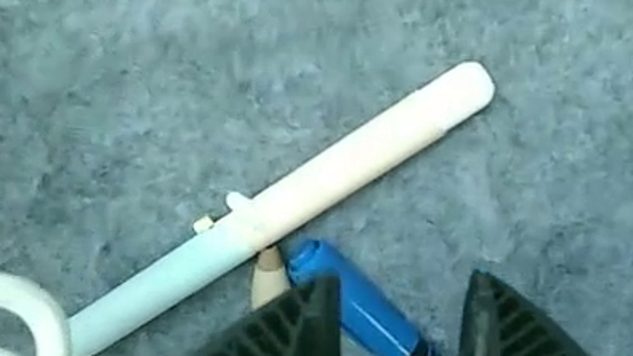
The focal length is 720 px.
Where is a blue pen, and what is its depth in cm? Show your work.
Location: (383, 335)
Endpoints: (375, 354), (408, 318)
Apparent span = √((408 - 375)² + (354 - 318)²) = 49 px
Actual span ≈ 1.3 cm
Depth = focal length · actual span / apparent span = 720 · 1.3 / 49 = 19.1 cm
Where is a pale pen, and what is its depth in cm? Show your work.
Location: (343, 162)
Endpoints: (263, 189), (290, 231)
Apparent span = √((290 - 263)² + (231 - 189)²) = 50 px
Actual span ≈ 1.2 cm
Depth = focal length · actual span / apparent span = 720 · 1.2 / 50 = 17.3 cm
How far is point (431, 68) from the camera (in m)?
0.17
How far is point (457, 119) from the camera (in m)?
0.17
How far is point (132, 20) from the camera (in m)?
0.17
